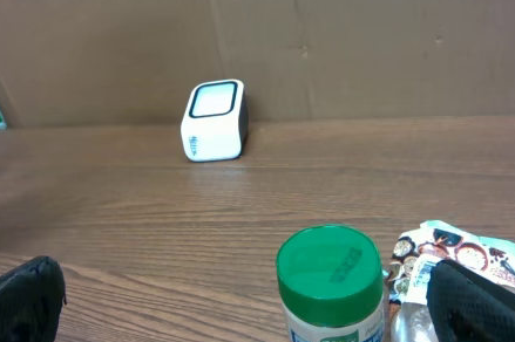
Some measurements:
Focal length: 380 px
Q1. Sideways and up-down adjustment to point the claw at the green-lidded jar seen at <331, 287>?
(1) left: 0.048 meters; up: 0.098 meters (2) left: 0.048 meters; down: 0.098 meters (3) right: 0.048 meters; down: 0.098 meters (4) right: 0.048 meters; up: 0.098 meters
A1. 3

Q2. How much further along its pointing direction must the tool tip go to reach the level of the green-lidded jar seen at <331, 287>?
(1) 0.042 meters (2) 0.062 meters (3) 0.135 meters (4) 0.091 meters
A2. 4

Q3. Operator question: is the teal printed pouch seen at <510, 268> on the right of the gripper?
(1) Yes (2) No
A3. 1

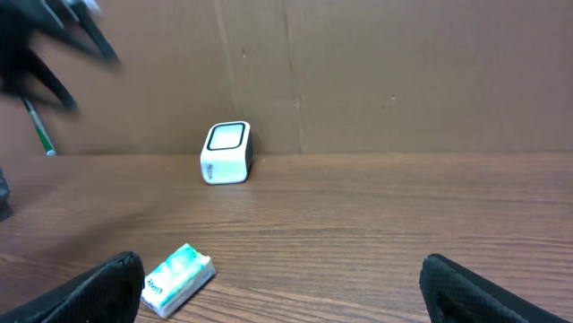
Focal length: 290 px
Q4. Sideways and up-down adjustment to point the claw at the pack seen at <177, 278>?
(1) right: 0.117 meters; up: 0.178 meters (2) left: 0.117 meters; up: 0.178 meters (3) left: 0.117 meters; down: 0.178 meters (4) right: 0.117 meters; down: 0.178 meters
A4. 3

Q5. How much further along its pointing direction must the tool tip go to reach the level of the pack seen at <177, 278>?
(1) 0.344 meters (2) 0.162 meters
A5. 2

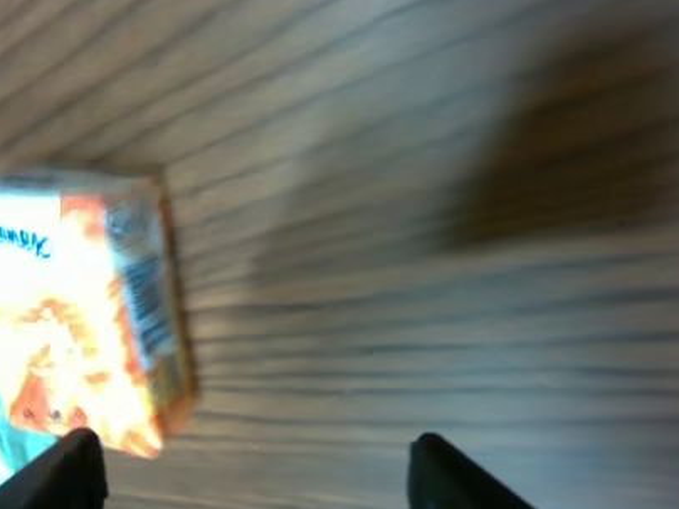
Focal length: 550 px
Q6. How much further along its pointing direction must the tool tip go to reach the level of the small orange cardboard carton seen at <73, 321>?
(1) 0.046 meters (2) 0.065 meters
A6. 1

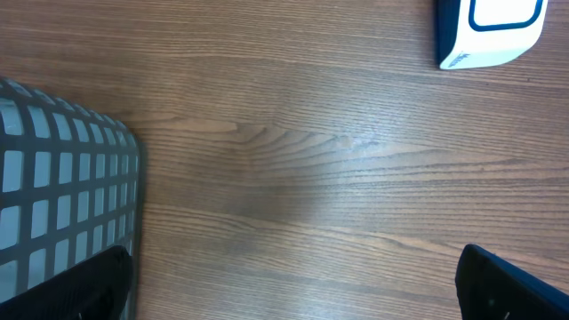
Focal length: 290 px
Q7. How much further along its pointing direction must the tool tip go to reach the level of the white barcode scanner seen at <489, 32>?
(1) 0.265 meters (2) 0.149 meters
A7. 1

